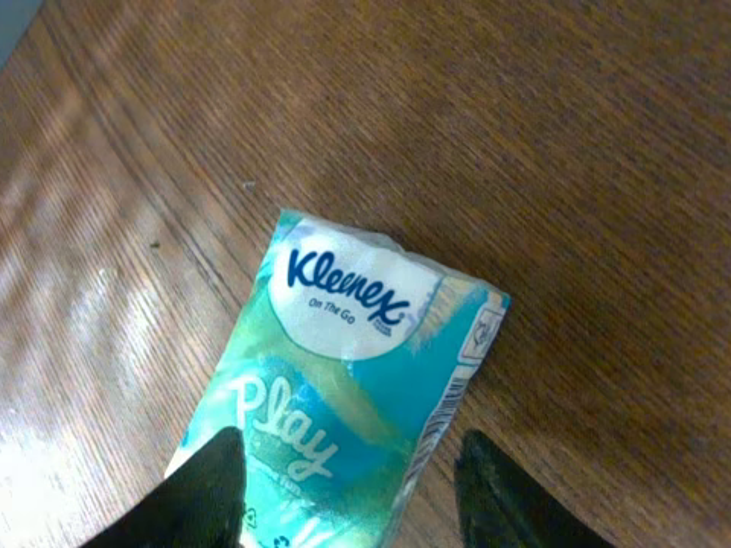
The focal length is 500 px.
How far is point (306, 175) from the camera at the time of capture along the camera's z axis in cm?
14.6

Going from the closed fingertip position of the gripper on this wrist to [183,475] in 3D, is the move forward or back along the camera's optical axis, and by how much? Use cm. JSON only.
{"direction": "back", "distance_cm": 2.4}

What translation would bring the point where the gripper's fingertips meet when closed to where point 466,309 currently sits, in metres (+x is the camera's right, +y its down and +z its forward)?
(0.024, -0.027, 0.008)

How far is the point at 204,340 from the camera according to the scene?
6.00 inches

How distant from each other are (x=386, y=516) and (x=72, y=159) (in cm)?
17.6

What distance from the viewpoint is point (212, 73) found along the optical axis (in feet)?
0.544

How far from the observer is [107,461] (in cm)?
16.1

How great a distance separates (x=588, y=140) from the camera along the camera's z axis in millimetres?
117

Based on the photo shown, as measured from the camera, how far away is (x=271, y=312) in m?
0.110

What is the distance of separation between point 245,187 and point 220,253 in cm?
2.2

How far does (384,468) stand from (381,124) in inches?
3.54

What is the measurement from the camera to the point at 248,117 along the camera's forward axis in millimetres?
157

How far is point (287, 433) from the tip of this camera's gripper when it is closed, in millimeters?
15

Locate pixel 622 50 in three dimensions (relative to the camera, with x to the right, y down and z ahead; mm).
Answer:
(60, -52, 117)

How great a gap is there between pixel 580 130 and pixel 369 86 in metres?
0.059

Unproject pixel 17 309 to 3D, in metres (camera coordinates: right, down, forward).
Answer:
(-0.138, 0.014, 0.190)

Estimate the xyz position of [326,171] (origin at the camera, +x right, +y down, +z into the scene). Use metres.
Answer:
(-0.011, -0.030, 0.143)

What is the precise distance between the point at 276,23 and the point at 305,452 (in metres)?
0.132

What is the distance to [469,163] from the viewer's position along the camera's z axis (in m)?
0.127

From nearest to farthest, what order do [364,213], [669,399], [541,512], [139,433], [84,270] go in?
[541,512]
[669,399]
[364,213]
[139,433]
[84,270]

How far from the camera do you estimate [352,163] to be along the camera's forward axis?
0.140 m

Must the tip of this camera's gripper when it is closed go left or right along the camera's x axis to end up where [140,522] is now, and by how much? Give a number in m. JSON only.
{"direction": "left", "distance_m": 0.024}

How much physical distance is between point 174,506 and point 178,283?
0.107m

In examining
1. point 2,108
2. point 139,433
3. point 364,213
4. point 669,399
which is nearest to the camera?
point 669,399

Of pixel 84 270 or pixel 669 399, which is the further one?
pixel 84 270

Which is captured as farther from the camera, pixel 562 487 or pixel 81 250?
pixel 81 250

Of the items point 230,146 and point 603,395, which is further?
point 230,146
